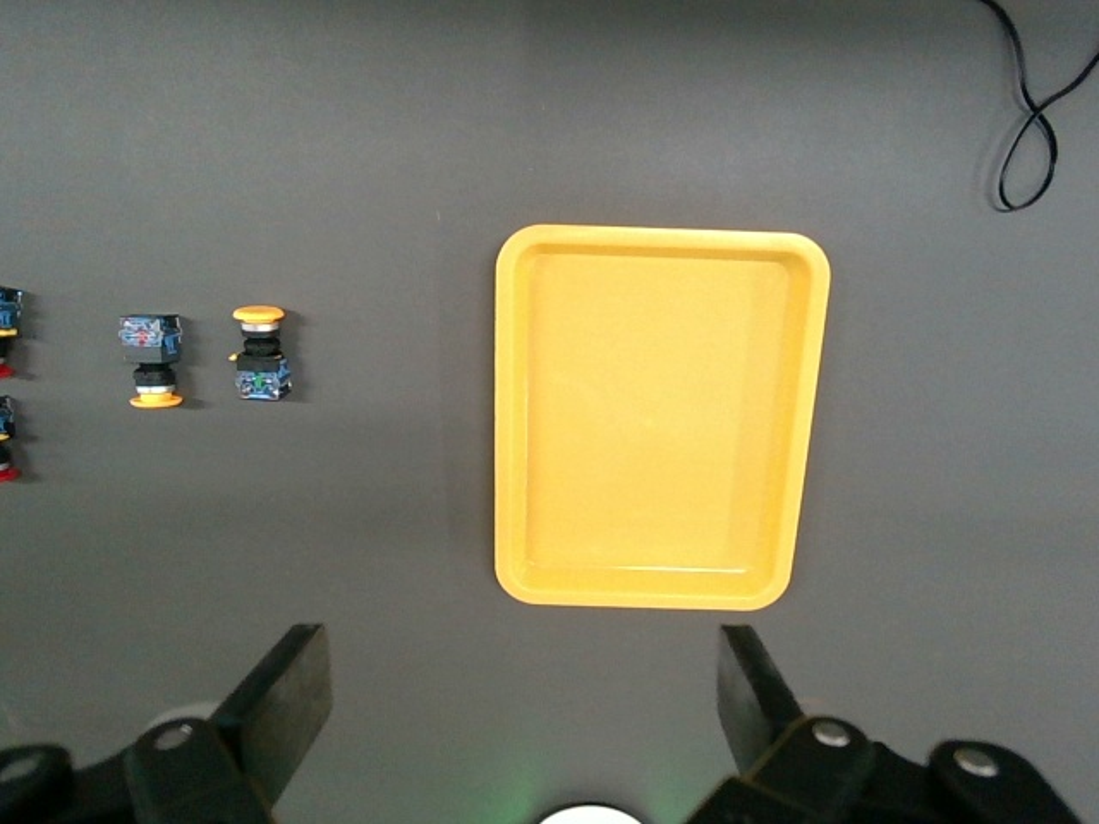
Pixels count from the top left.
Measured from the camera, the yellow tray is 56.8 cm away.
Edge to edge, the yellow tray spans 26.1 cm.
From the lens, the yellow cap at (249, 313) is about 54.8 cm away.
